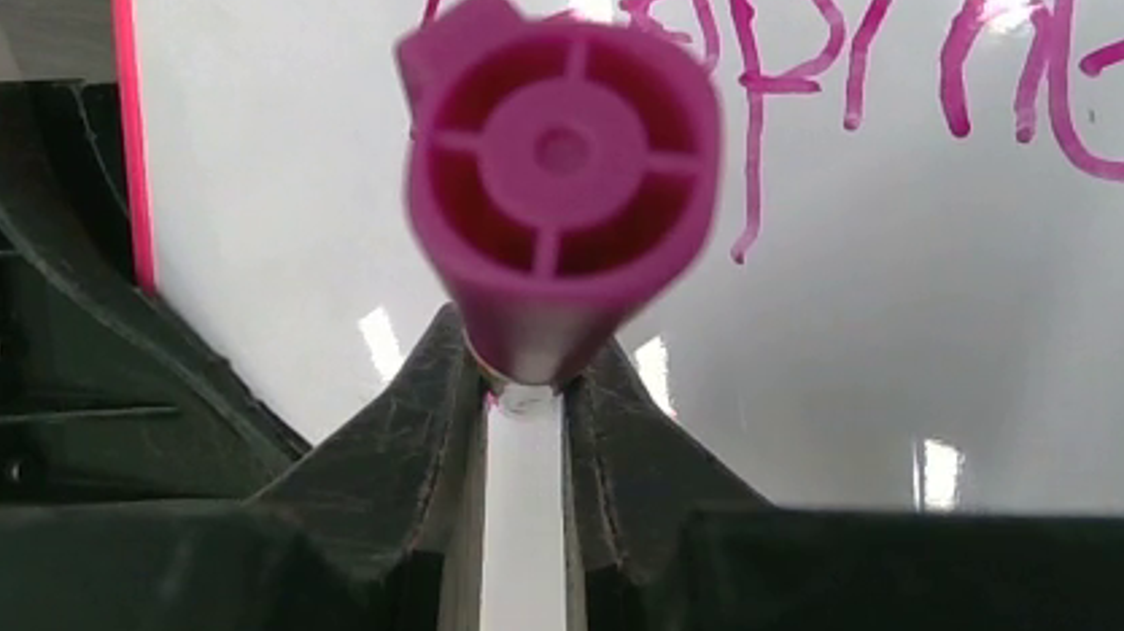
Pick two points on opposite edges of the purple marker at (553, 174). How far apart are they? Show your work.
True size ≈ 1.5 cm
Opposite edges: (407, 183), (722, 164)
Apparent size = √((722 − 407)² + (183 − 164)²) = 316 px
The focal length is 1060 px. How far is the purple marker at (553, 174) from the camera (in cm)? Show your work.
Depth = focal length × true size ÷ apparent size = 1060 × 1.5 ÷ 316 = 5.0 cm
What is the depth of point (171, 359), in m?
0.243
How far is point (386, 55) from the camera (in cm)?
21.4
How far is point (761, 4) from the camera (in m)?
0.173
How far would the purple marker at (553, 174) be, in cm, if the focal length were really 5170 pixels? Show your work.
Depth = focal length × true size ÷ apparent size = 5170 × 1.5 ÷ 316 = 24.5 cm
